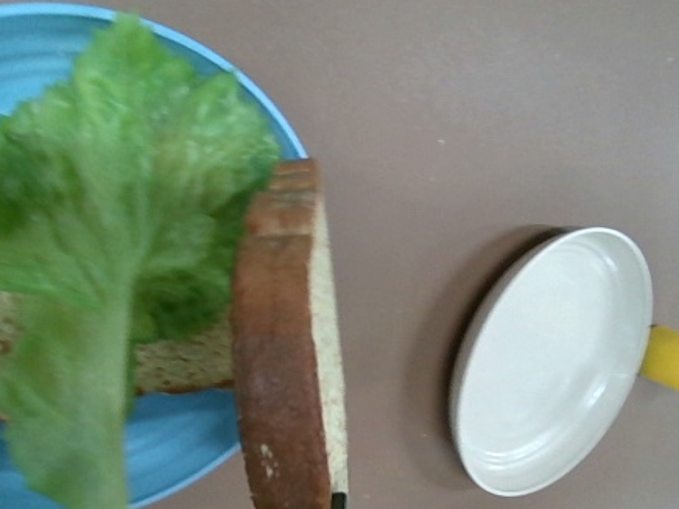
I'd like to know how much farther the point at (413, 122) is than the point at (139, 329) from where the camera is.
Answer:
4.5 inches.
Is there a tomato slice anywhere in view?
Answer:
No, there is no tomato slice in view.
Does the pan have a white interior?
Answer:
Yes, it does
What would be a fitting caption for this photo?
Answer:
Making a sandwich on a tabletop
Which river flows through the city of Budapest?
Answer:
The Danube
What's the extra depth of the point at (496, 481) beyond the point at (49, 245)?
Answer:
8.7 inches.
